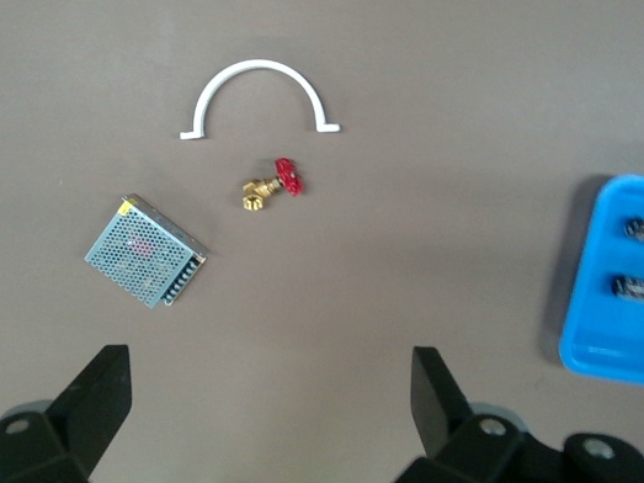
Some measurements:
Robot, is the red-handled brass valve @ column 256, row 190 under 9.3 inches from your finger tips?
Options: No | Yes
No
